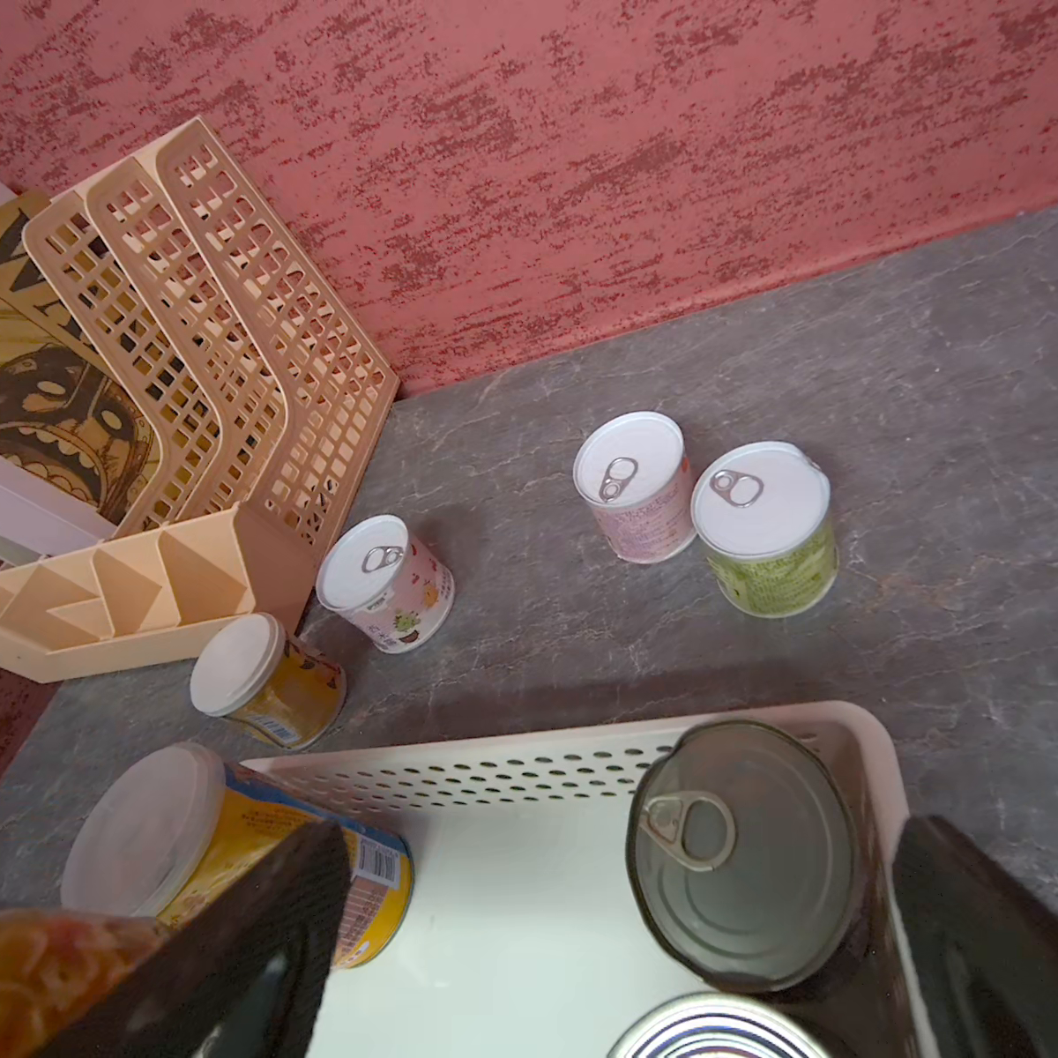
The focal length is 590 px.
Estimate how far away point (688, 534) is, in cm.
39.9
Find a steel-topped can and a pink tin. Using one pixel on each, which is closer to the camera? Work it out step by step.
Steel-topped can: pixel (765, 494), depth ≈ 32.9 cm
Pink tin: pixel (630, 460), depth ≈ 38.4 cm
Depths: 32.9 < 38.4
Closer: steel-topped can
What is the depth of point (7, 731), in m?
0.59
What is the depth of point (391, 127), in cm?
49.2
